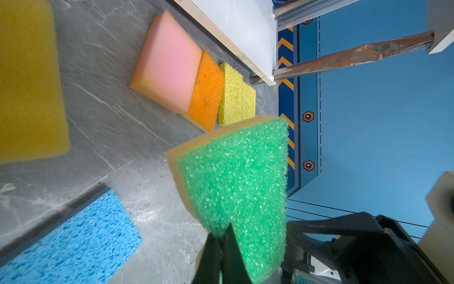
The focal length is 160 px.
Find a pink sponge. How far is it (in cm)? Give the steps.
Pixel: (164, 75)
Opposite edges: (157, 102), (183, 28)
Apparent size = sqrt((183 - 157)**2 + (102 - 28)**2) = 78 px
Real size ~ 10.1 cm
Distance from the camera = focal length * real size / apparent size = 160 * 10.1 / 78 = 20.7 cm
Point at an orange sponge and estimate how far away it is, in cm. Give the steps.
Pixel: (201, 115)
Opposite edges: (196, 126), (217, 64)
Apparent size = sqrt((217 - 196)**2 + (126 - 64)**2) = 65 px
Real size ~ 11.6 cm
Distance from the camera = focal length * real size / apparent size = 160 * 11.6 / 65 = 28.6 cm
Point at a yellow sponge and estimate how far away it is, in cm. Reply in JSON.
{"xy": [33, 124], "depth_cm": 11.3}
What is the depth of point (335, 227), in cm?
14.3
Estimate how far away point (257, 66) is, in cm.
33.8
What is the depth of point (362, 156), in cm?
58.5
